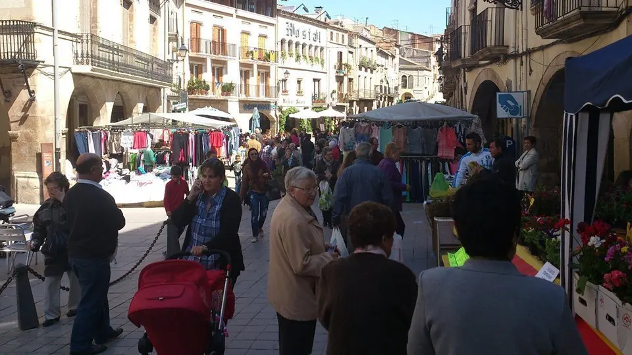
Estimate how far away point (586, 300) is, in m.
4.346
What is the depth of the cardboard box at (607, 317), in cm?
398.0
